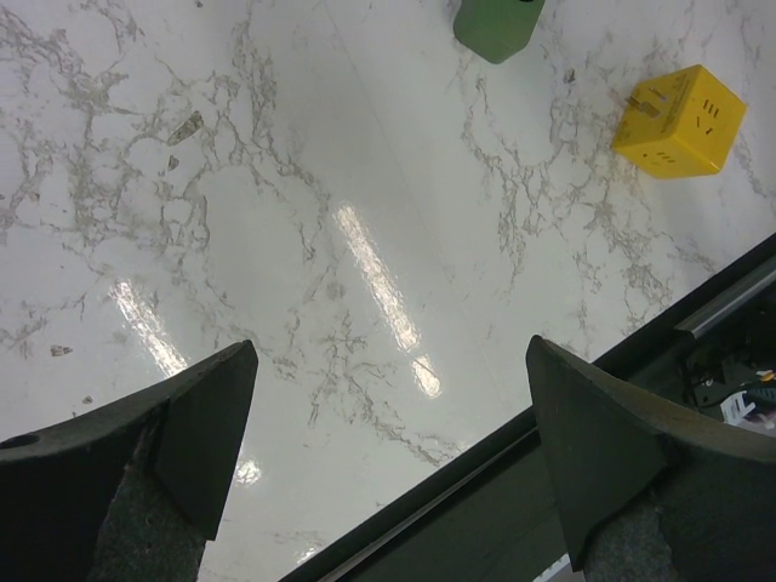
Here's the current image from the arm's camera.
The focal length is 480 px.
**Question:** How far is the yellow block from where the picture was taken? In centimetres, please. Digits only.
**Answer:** 33.6

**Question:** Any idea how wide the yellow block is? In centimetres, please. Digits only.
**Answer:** 8.1

